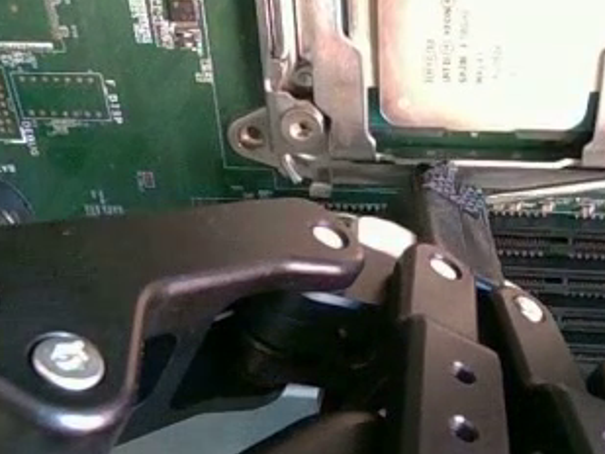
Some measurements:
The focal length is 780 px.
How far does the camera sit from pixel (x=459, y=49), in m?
Its depth is about 0.137 m.
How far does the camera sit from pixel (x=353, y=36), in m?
Its depth is about 0.141 m.
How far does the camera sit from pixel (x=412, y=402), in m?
Its depth is about 0.083 m.
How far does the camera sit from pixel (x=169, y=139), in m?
Its depth is about 0.168 m.
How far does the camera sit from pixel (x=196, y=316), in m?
Its depth is about 0.097 m.
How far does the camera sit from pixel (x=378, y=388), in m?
Its depth is about 0.097 m.
